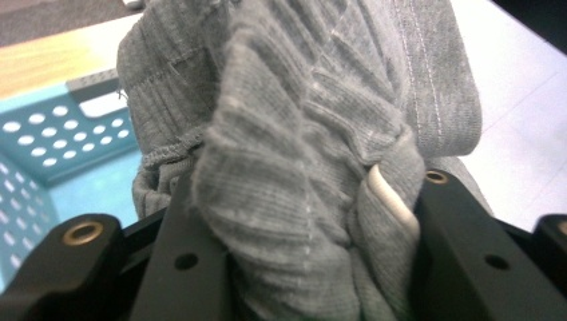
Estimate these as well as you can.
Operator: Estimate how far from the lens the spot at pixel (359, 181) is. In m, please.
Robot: It's about 0.073 m away.
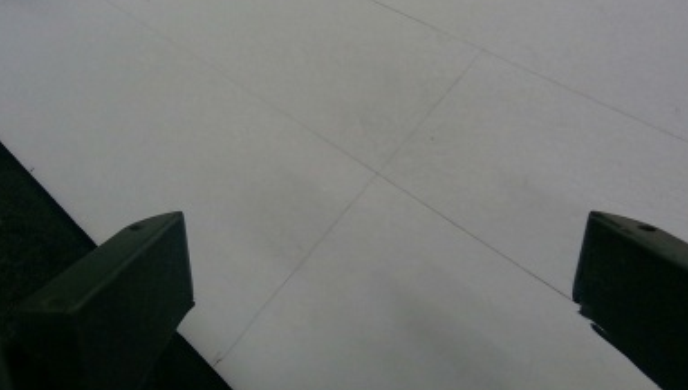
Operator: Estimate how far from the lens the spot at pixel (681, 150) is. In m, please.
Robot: It's about 0.172 m away.
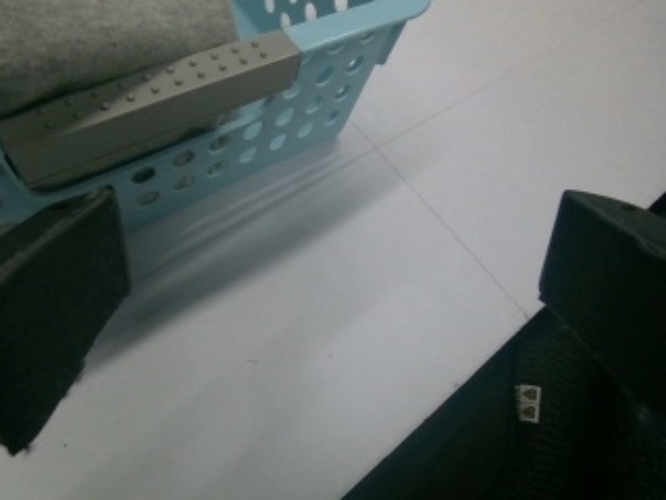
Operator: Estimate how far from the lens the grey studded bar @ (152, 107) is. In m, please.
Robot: It's about 0.108 m away.
